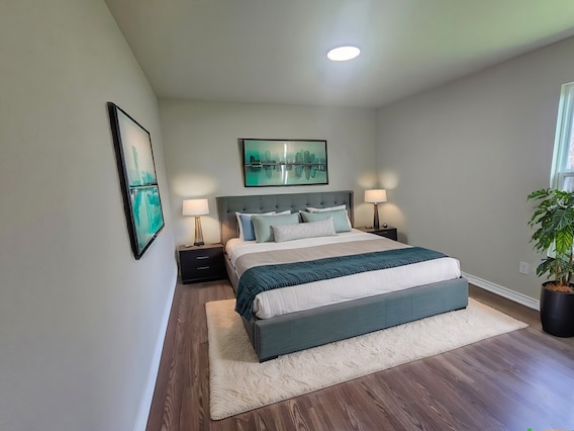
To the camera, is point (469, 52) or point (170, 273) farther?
point (170, 273)

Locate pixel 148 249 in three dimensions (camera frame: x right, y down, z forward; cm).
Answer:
(-110, 27, 212)

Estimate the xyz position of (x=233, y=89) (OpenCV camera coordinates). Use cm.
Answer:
(-67, -159, 338)

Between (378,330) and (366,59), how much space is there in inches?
100

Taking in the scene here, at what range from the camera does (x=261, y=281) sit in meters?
2.18

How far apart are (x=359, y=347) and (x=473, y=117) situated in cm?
293

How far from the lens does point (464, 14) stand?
6.20ft

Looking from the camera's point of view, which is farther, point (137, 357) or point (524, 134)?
point (524, 134)

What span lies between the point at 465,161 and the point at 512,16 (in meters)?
1.65

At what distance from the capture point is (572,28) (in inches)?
84.2

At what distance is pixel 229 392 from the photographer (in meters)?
1.78

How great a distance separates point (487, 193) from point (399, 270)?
161 centimetres

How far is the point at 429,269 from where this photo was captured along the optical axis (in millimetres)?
2529

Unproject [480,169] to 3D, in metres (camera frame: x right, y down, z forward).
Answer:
(2.29, -0.54, 3.11)

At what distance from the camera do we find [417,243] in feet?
13.7

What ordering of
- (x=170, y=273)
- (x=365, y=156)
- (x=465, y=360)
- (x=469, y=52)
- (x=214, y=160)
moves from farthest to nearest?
(x=365, y=156) > (x=214, y=160) > (x=170, y=273) > (x=469, y=52) > (x=465, y=360)

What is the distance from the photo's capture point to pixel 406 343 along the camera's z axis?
2.21 meters

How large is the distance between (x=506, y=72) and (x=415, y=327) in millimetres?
2786

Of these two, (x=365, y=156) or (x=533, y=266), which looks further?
(x=365, y=156)

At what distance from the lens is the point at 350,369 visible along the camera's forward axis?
6.39 ft

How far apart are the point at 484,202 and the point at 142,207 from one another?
11.7 feet

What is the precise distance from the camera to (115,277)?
4.60 feet

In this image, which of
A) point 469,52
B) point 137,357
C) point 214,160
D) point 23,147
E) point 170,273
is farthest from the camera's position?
point 214,160
